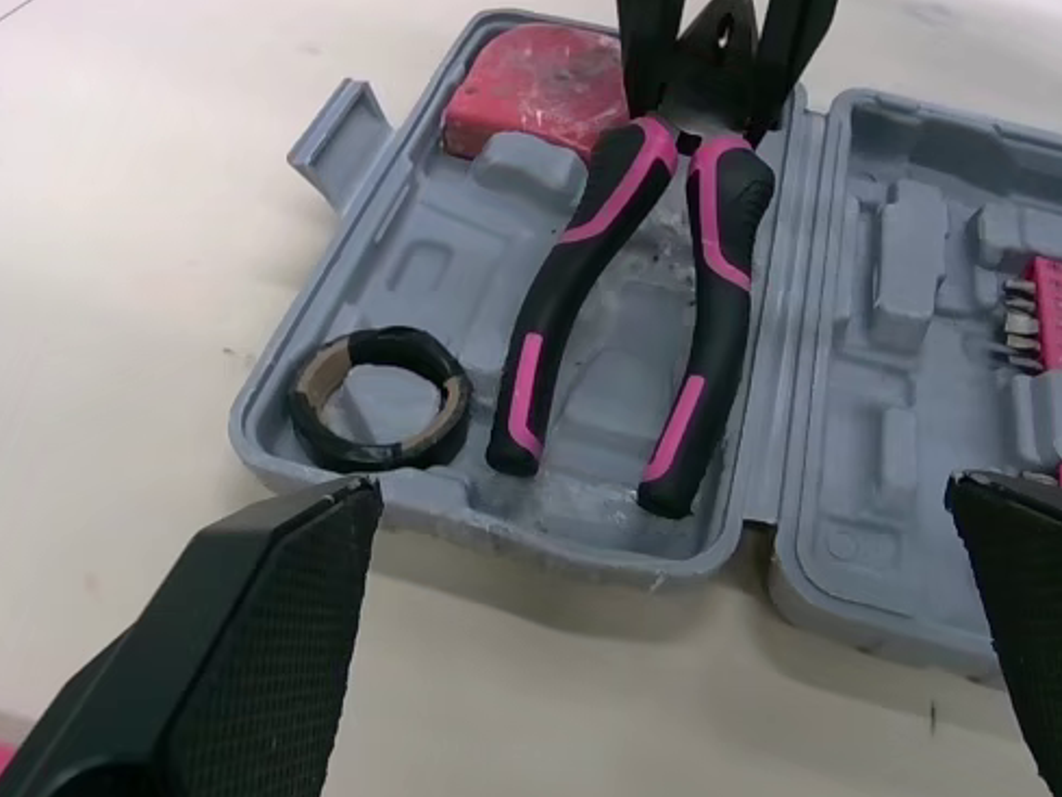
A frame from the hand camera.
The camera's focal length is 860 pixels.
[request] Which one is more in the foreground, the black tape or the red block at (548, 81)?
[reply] black tape
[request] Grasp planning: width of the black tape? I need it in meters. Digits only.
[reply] 0.042
